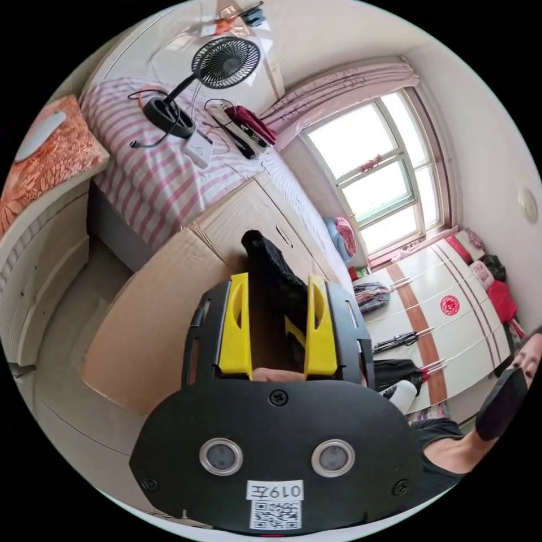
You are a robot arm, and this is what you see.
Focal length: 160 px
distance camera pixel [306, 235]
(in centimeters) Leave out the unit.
114.2
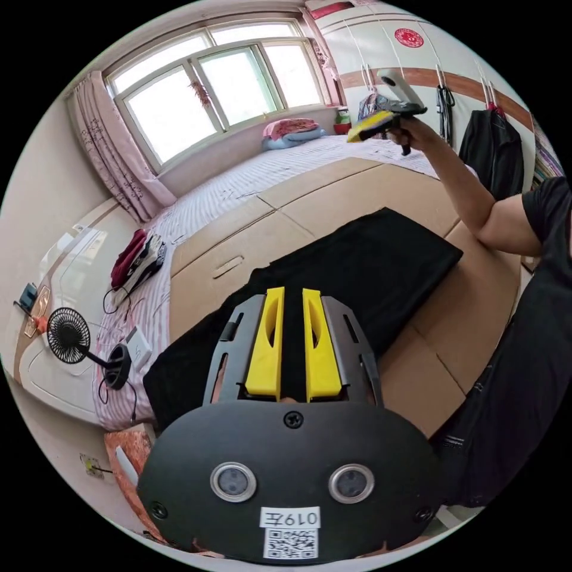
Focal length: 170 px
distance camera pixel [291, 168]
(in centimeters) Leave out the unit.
118.7
